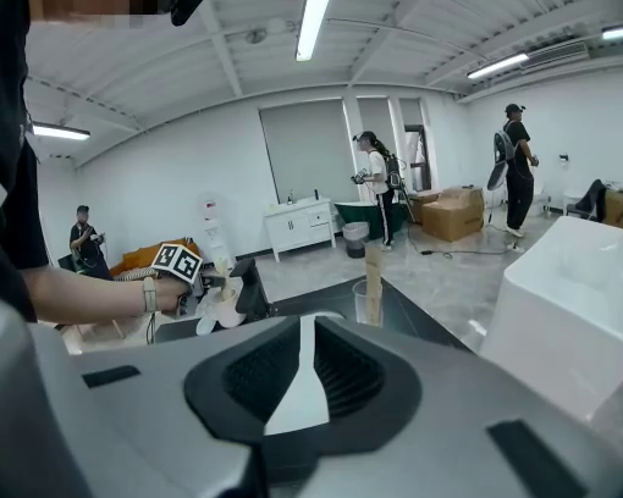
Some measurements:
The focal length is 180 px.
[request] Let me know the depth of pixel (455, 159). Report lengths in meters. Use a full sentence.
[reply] The camera sees pixel (455, 159) at a depth of 3.292 m.
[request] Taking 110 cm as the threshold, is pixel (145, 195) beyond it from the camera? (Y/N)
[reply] Y
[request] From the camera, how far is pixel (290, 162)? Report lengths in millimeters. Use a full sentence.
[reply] Pixel (290, 162) is at a depth of 3001 mm.
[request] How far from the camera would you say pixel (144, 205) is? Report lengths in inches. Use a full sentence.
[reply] Pixel (144, 205) sits 102.0 in from the camera.
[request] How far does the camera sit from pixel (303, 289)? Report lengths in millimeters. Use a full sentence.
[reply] In camera coordinates, pixel (303, 289) has a depth of 2031 mm.
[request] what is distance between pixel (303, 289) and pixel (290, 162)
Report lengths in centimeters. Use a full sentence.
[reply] The distance separating pixel (303, 289) and pixel (290, 162) is roughly 221.5 cm.
